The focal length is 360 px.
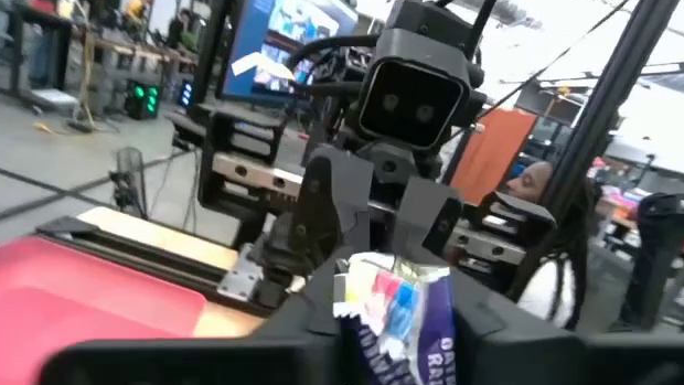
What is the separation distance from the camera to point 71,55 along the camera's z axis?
3797 millimetres

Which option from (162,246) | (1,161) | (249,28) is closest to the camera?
(162,246)

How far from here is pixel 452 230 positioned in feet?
0.628

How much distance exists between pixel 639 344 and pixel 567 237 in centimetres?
119.6

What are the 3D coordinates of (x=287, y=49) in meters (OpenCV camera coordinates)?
(-0.176, -0.461, 1.149)

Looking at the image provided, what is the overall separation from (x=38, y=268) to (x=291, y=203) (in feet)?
1.611

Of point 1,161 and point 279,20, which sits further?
point 1,161

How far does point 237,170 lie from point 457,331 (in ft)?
0.493

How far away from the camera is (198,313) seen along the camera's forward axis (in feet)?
1.572

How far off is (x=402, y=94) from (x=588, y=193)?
1075 millimetres

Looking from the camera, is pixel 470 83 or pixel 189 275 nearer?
pixel 470 83

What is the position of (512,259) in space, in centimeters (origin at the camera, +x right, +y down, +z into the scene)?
(9.5, 3.7, 19.7)

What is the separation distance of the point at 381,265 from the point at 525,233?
14.6cm

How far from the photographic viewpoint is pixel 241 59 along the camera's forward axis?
97.4cm

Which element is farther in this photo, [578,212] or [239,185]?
[578,212]

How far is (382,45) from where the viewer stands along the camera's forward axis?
0.602 ft

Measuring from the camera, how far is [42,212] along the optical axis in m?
2.141

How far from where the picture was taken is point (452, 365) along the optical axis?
69mm

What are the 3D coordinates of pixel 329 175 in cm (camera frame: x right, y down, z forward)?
(-0.6, -0.8, 16.8)

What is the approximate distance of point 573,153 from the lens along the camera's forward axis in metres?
0.502

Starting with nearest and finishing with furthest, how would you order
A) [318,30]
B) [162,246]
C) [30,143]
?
1. [162,246]
2. [318,30]
3. [30,143]

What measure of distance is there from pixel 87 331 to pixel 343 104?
1.376 ft

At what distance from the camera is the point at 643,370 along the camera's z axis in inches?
1.37
